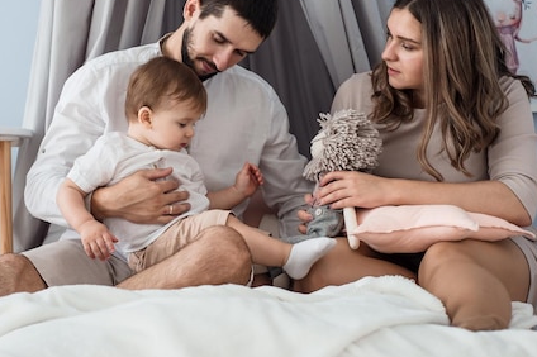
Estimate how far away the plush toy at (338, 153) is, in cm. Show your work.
Endpoints: (353, 109), (322, 236)
Real size ≈ 28.9 cm
Size in the image = √((353 − 322)² + (236 − 109)²) = 131 px
Focal length ≈ 900 px
Depth = focal length × real size / size in the image = 900 × 28.9 / 131 = 198.5 cm
